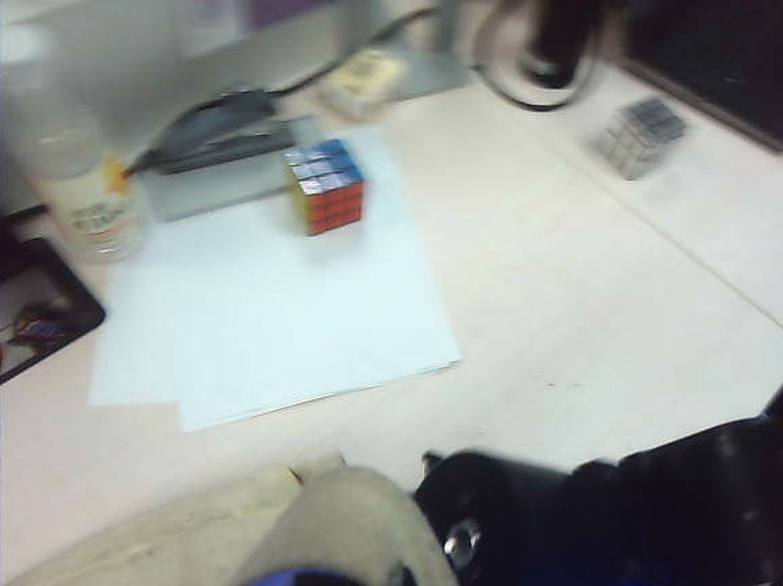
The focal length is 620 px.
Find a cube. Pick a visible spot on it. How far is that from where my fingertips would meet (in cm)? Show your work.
Where the fingertips would meet: pixel (386, 576), depth ≈ 9.5 cm
Cube: pixel (328, 183), depth ≈ 57.1 cm
Ahead = object depth − fingertip depth = 57.1 − 9.5 = 47.6 cm
Right of the fingertips ≈ -10.0 cm
Down from the fingertips ≈ -17.2 cm
Total distance = √(ahead² + right² + down²) = √(47.6² + (-10.0)² + (-17.2)²) = 51.6 cm
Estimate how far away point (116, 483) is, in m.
0.472
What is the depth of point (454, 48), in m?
0.780
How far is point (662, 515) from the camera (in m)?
0.227
